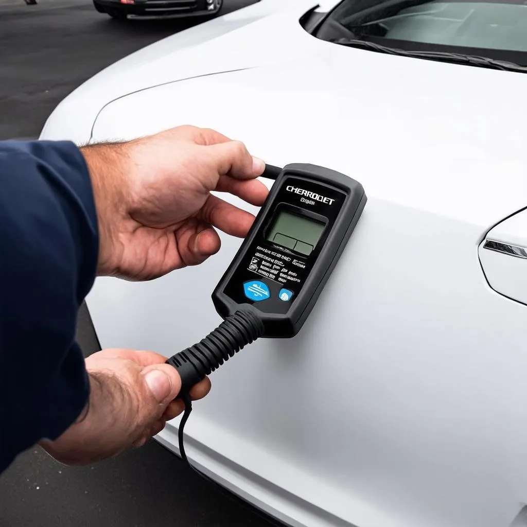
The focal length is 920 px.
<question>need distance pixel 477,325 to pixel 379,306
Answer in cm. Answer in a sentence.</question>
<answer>Pixel 477,325 and pixel 379,306 are 7.9 cm apart.</answer>
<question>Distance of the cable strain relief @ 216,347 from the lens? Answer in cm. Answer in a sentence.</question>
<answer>The depth at the cable strain relief @ 216,347 is 75.4 cm.</answer>
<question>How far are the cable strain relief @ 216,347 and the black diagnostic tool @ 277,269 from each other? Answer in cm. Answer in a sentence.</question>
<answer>The distance separating the cable strain relief @ 216,347 and the black diagnostic tool @ 277,269 is roughly 8.6 cm.</answer>
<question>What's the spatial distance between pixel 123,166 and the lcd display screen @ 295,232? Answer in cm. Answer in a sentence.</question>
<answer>The vector from pixel 123,166 to the lcd display screen @ 295,232 has a length of 15.7 cm.</answer>
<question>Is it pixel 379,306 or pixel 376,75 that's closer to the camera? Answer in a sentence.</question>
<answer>In this photo, of pixel 379,306 and pixel 376,75, the one closer to the camera is pixel 379,306.</answer>
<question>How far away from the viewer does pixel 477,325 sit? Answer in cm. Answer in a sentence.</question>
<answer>Pixel 477,325 appears at a camera distance of 69.9 cm.</answer>
